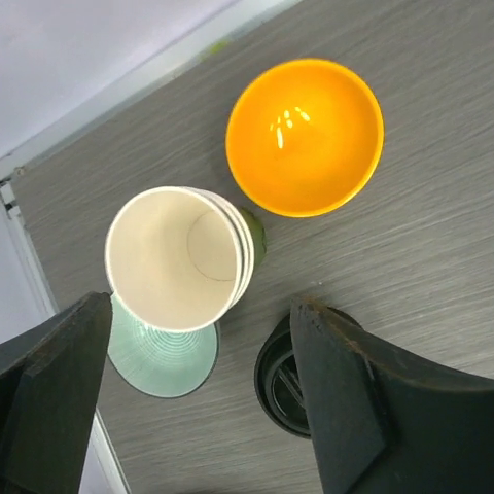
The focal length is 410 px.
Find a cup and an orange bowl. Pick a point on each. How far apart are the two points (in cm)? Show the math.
Cup: pixel (174, 247), depth ~ 30.6 cm
Orange bowl: pixel (305, 133), depth ~ 32.4 cm
Offset in the image plane ~ 13.8 cm
Depth offset = 32.4 - 30.6 = 1.8 cm
Total distance = sqrt(offset in the image plane**2 + depth offset**2) = sqrt(13.8**2 + 1.8**2) = 13.9 cm
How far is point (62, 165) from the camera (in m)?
0.436
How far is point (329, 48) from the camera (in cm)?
32.8
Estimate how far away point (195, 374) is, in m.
0.351
